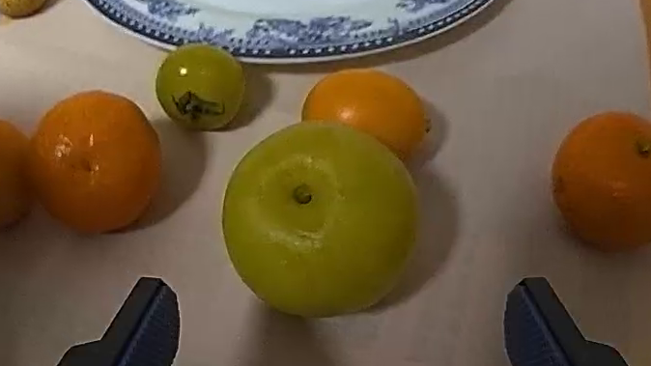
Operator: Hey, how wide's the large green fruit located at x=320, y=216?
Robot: I'd estimate 0.046 m.
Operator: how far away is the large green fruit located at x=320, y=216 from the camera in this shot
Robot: 0.131 m from the camera.
